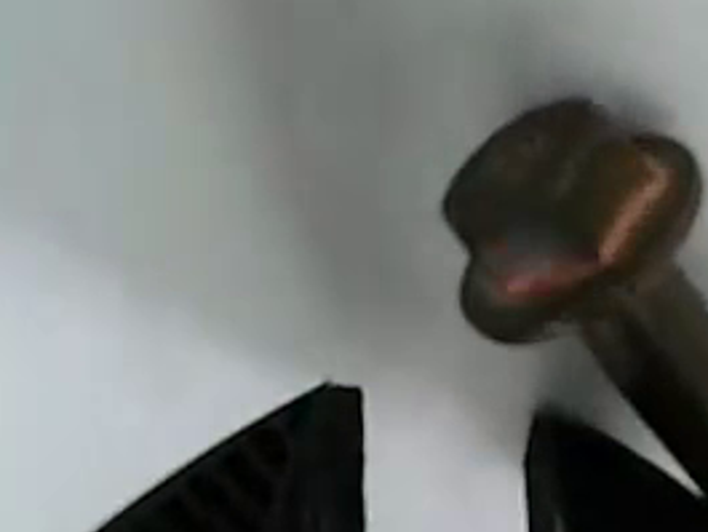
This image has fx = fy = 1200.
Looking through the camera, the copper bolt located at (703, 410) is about eleven centimetres away.
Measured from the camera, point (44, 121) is thirteen centimetres away.
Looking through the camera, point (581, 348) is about twelve centimetres away.
